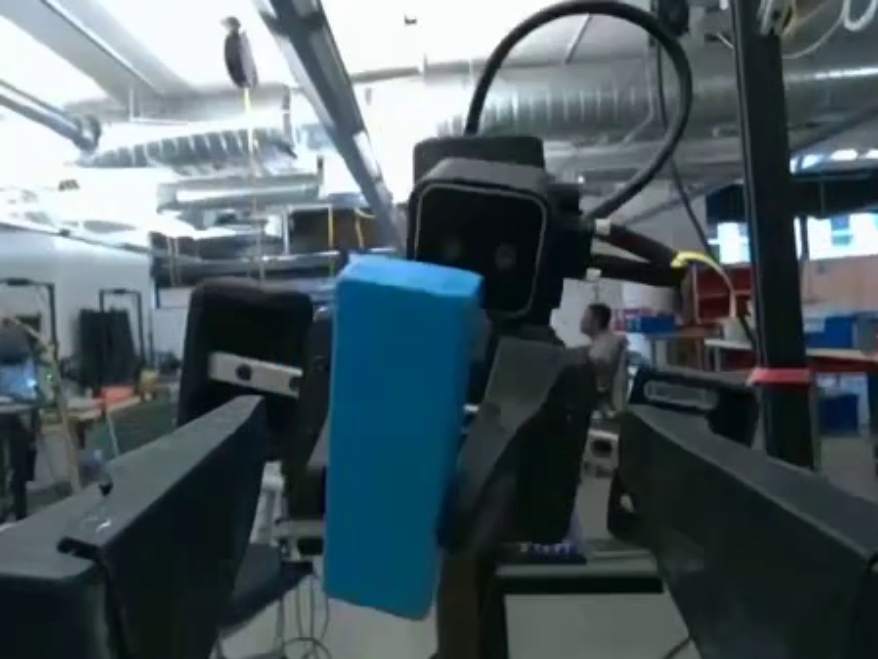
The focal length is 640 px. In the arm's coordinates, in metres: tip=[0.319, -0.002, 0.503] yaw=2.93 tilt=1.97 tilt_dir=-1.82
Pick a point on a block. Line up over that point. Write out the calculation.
Block: pixel (401, 435)
Going straight down, the gripper lands at: (454, 433)
Gap right in the image ≈ -0.009 m
Gap up in the image ≈ 0.009 m
Image right, in the arm's axes = (cos(yaw), sin(yaw)) = (cos(2.93), sin(2.93)) = (-0.978, 0.210)
Image up, in the arm's axes = (-sin(yaw), cos(yaw)) = (-0.210, -0.978)
Move = gap right · image right + gap up · image up = -0.009 · (-0.978, 0.210) + 0.009 · (-0.210, -0.978) = (0.007, -0.011) m
Goal = tip + move = (0.319, -0.002) + (0.007, -0.011) = (0.326, -0.013) m
Length of the move = √(0.007² + (-0.011)²) = 0.013 m
Lined up before moving (within 0.02 m)? 0.013 < 0.02, so yes
